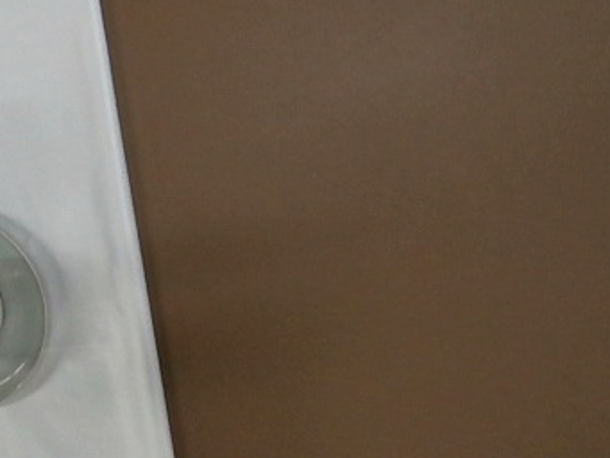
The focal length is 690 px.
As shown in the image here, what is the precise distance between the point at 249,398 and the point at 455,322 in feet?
0.624

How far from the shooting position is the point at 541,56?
0.583 metres

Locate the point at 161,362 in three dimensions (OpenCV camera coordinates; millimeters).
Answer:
(-128, 118, 607)

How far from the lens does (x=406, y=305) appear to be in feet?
1.987

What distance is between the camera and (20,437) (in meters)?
0.610

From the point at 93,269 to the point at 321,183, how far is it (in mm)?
211

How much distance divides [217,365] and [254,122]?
0.215 meters

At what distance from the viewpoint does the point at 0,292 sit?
0.580 meters

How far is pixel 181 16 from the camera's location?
1.870ft

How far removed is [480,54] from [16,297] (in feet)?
1.452

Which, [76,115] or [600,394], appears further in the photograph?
[600,394]

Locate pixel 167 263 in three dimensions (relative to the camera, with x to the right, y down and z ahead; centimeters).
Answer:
(-12.0, 3.0, 59.6)

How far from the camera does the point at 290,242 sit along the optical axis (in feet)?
1.957

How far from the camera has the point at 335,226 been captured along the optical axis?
596 mm

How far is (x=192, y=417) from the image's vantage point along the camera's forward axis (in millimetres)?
614

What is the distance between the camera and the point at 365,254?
23.59 inches

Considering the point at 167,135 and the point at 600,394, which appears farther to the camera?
the point at 600,394

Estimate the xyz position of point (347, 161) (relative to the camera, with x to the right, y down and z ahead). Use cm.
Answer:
(3.5, -5.6, 58.9)

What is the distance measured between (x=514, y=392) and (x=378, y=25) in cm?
33.4

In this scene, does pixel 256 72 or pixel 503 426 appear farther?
pixel 503 426

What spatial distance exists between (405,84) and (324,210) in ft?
0.403
